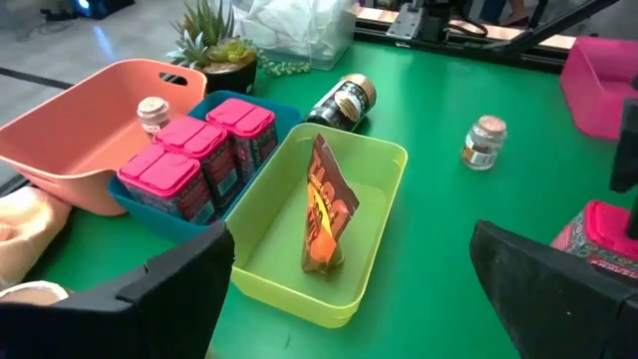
Query: How far in front of the tool tip does the brown packet sit along the approach axis, ignoring sideways offset?
Result: approx. 12.6 cm
Query: Horizontal alignment with the cork-topped jar requires moving which way, left or right?
Result: right
Query: So how far away from us is the cork-topped jar in this picture?
Result: approx. 38.0 cm
